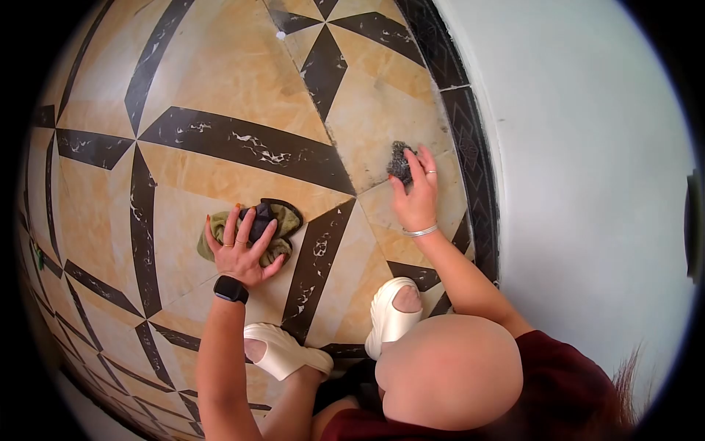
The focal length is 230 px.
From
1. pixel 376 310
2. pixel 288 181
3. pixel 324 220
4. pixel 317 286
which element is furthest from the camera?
pixel 376 310

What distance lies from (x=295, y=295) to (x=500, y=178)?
44.2cm

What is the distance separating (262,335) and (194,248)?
0.729 ft

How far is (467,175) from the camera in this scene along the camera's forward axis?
41.2 cm

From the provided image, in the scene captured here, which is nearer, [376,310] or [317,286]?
[317,286]

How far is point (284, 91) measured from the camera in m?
0.284

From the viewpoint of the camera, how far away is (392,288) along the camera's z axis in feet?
1.482

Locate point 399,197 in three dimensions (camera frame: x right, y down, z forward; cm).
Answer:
(6.3, -4.7, 35.1)

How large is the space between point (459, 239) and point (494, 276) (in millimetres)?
135

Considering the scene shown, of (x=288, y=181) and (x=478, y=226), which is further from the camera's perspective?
(x=478, y=226)

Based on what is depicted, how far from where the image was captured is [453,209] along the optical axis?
0.454 meters

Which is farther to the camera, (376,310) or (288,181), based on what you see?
(376,310)

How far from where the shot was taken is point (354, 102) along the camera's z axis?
32.0cm

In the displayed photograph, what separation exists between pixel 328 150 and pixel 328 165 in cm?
2.5

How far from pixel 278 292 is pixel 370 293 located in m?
0.196

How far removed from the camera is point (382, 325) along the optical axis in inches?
18.56

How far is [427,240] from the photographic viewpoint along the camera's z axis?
337 millimetres

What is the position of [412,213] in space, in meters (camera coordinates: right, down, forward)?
(0.080, -0.021, 0.332)

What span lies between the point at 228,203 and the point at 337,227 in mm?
194

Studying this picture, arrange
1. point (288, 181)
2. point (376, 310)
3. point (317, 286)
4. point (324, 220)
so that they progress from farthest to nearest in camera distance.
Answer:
point (376, 310)
point (317, 286)
point (324, 220)
point (288, 181)

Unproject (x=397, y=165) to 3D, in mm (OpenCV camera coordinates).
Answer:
(63, -101, 352)

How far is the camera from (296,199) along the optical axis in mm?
356

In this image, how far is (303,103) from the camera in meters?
0.299
